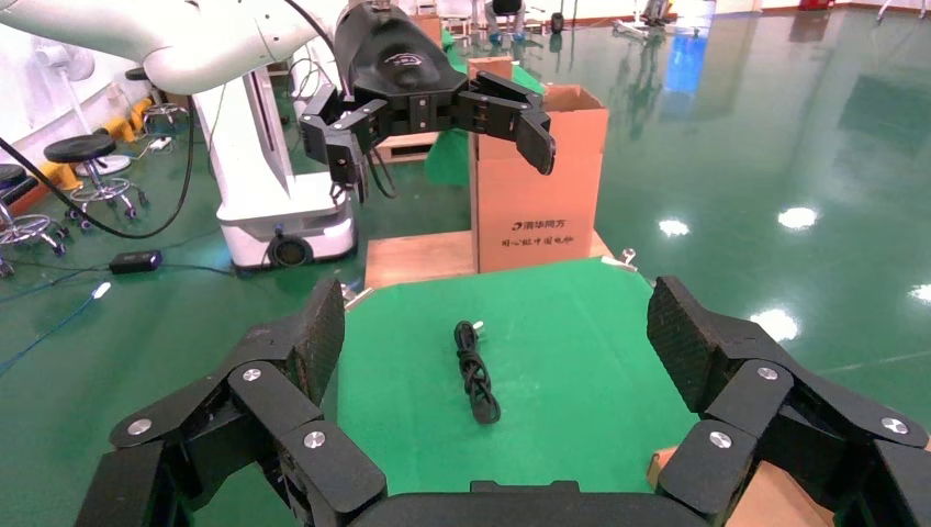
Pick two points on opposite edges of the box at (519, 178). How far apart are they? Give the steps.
Actual size: about 44.2 cm
Edge pixels: (471, 181), (599, 175)
Size in pixels = sqrt((599 - 471)^2 + (181 - 175)^2) = 128 px
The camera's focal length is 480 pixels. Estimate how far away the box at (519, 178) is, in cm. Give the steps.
Depth = focal length * actual size / size in pixels = 480 * 44.2 / 128 = 165.8 cm
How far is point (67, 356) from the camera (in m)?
2.030
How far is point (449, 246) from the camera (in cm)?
243.4
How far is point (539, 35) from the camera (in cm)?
528.1
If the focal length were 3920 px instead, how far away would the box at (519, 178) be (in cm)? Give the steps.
Depth = focal length * actual size / size in pixels = 3920 * 44.2 / 128 = 1353.6 cm
